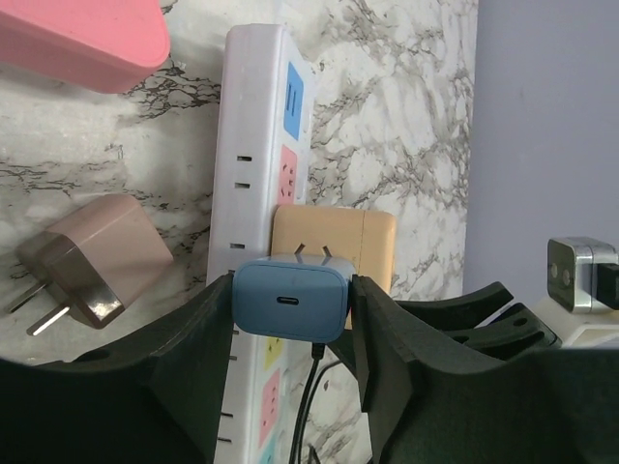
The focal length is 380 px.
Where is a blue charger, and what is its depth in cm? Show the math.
Position in the image: (291, 297)
Edges: (233, 287), (348, 303)
Apparent size = √((348 − 233)² + (303 − 287)²) = 116 px
Real size ≈ 4.2 cm
Depth = focal length × real size / apparent size = 380 × 4.2 / 116 = 13.8 cm
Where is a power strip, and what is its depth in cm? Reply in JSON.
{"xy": [267, 86], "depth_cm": 17.3}
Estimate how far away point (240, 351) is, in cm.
18.3
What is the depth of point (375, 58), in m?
0.37
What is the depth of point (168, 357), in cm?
7.5
